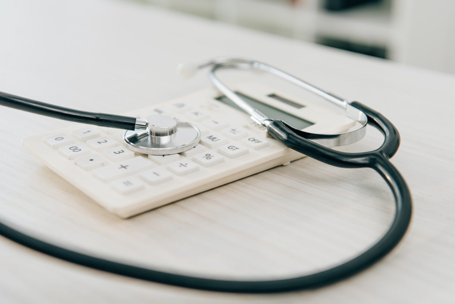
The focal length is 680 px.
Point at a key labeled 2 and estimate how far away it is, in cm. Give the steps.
Pixel: (102, 144)
Edges: (87, 144), (118, 143)
Size in pixels = √((118 − 87)² + (144 − 143)²) = 31 px
Physical size ≈ 1.8 cm
Distance from the camera = focal length × physical size ÷ size in pixels = 680 × 1.8 ÷ 31 = 39.5 cm
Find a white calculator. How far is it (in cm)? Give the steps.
Pixel: (188, 168)
Edges: (56, 172), (345, 115)
Size in pixels = √((345 − 56)² + (172 − 115)²) = 295 px
Physical size ≈ 16.9 cm
Distance from the camera = focal length × physical size ÷ size in pixels = 680 × 16.9 ÷ 295 = 39.0 cm
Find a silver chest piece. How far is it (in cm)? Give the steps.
Pixel: (162, 137)
Edges: (123, 140), (199, 133)
Size in pixels = √((199 − 123)² + (140 − 133)²) = 76 px
Physical size ≈ 4.5 cm
Distance from the camera = focal length × physical size ÷ size in pixels = 680 × 4.5 ÷ 76 = 40.3 cm
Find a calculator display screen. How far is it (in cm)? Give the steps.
Pixel: (269, 111)
Edges: (215, 98), (313, 123)
Size in pixels = √((313 − 215)² + (123 − 98)²) = 101 px
Physical size ≈ 6.8 cm
Distance from the camera = focal length × physical size ÷ size in pixels = 680 × 6.8 ÷ 101 = 45.8 cm
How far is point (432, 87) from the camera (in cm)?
55.9
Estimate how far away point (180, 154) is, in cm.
39.1
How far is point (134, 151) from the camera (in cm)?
39.1
